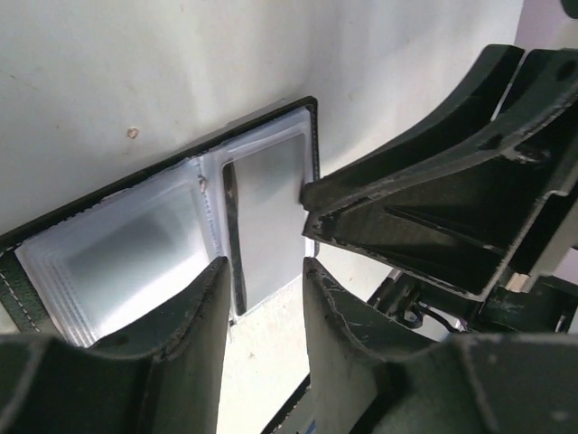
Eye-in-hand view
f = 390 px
The distance between the lens and the surface at (317, 118) is 8.2 inches.
Measured from the camera, the closer of the surface at (509, 203) and the surface at (349, 155) is the surface at (509, 203).
The z-distance from the camera to the surface at (414, 231) is 7.0 inches.
Between the surface at (414, 231) and the surface at (317, 118), the distance is 3.1 inches.
